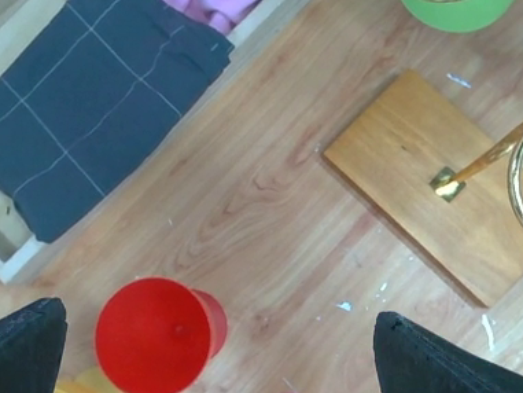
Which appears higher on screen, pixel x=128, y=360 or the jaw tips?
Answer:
the jaw tips
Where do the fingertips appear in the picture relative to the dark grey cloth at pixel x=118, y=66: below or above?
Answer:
below
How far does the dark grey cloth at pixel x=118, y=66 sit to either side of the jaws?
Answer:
10.2 centimeters left
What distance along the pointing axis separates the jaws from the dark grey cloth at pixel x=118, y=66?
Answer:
approx. 38.0 centimeters
